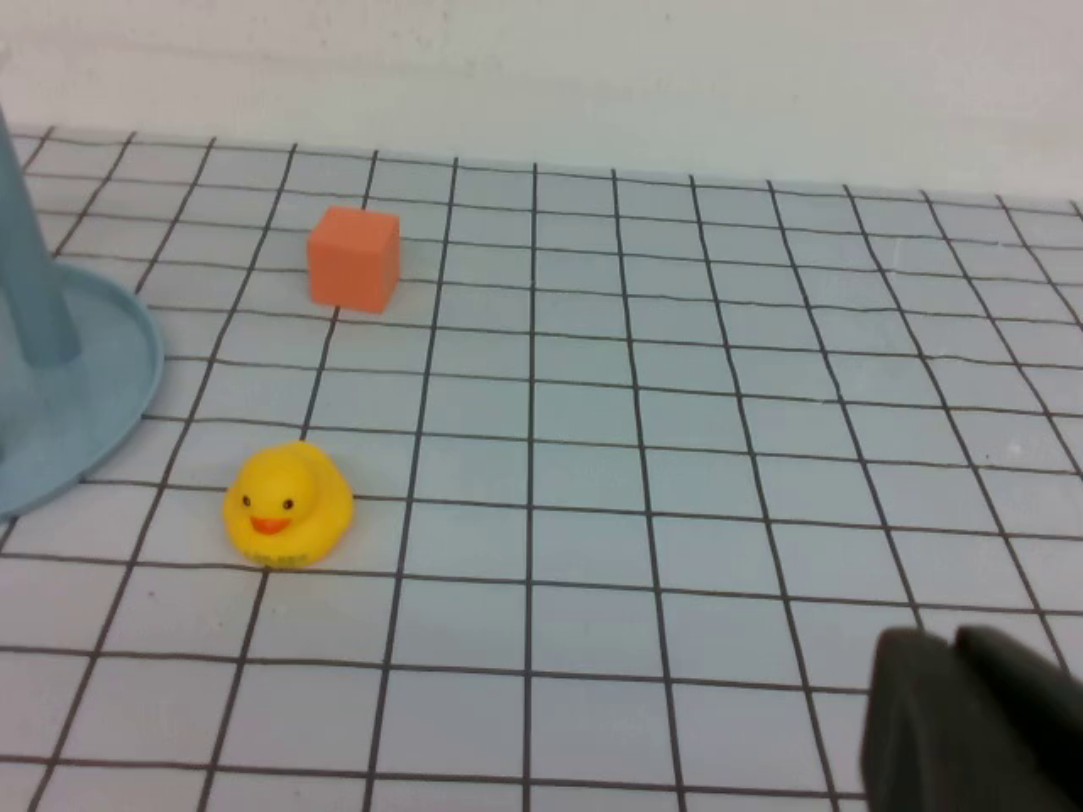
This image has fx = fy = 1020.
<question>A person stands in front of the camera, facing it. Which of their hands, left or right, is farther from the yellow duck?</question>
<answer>left</answer>
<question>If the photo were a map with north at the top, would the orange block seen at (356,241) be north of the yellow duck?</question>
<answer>yes</answer>
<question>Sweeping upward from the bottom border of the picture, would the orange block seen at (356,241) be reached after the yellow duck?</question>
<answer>yes</answer>
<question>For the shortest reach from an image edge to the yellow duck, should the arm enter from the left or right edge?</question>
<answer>left</answer>
